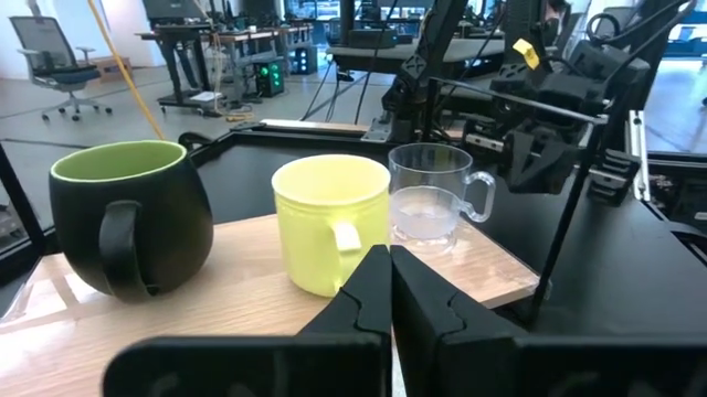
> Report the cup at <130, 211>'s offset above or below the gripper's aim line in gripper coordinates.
0.028 meters down
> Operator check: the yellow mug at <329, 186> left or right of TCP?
left
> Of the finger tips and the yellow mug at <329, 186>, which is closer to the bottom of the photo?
the finger tips
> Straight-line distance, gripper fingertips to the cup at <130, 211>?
0.196 meters
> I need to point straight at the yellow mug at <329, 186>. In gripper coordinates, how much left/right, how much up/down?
0.034 meters to the left, 0.036 meters down
